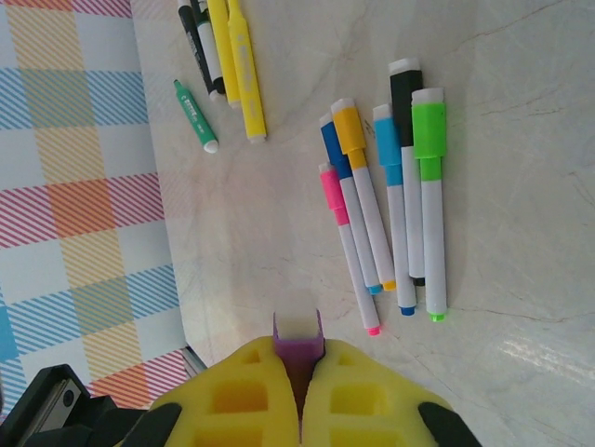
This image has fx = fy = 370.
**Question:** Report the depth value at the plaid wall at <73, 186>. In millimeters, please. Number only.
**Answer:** 589

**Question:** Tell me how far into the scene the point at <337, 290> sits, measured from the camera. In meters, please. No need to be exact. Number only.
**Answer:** 0.26

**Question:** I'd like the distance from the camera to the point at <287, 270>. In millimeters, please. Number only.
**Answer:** 316

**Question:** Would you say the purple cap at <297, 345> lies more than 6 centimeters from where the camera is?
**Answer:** yes

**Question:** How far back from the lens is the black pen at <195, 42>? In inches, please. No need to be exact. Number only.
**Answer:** 14

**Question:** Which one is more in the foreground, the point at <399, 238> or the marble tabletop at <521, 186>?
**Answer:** marble tabletop at <521, 186>

